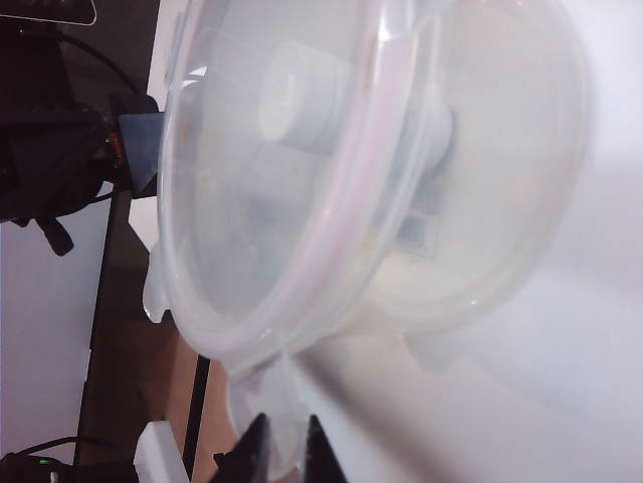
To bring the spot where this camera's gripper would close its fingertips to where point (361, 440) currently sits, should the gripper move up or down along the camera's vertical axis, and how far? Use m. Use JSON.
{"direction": "down", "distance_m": 0.054}

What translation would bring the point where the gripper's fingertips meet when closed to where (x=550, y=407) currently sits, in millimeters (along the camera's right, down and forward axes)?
(75, 12, 40)

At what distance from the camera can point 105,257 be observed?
126.7 centimetres

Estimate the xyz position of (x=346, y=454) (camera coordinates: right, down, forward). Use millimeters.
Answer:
(9, 101, 217)

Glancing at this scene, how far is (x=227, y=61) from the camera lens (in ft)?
0.64

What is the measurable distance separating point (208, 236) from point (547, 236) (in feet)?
0.42

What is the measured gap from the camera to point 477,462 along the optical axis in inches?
6.12

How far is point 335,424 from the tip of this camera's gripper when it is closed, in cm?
14.3

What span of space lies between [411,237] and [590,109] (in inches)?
3.15

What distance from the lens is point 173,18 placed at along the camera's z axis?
24.16 inches

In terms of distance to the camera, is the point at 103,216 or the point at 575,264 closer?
the point at 575,264

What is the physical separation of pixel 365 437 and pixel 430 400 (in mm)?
47

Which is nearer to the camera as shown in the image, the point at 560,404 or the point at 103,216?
the point at 560,404

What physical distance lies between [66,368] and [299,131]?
1394 mm

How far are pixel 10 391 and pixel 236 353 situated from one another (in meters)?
1.42

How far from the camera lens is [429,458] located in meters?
0.17

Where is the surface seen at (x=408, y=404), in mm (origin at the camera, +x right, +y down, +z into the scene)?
(33, 66, 185)

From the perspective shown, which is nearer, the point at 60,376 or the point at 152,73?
the point at 152,73

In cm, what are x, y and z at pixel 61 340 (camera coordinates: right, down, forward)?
(-72.4, 27.4, 125.2)

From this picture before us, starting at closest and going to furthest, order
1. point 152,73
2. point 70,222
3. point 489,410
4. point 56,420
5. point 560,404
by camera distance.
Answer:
point 560,404 < point 489,410 < point 152,73 < point 70,222 < point 56,420

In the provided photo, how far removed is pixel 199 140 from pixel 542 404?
0.17 m

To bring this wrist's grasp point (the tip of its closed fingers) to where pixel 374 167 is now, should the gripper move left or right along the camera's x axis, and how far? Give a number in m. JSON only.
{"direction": "right", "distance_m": 0.018}

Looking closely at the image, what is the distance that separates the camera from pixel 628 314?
0.394ft

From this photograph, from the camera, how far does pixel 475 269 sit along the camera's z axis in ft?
0.53

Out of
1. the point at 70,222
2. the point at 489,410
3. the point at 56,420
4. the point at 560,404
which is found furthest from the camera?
the point at 56,420

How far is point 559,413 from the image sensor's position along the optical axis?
0.13 metres

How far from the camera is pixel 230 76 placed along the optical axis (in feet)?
0.64
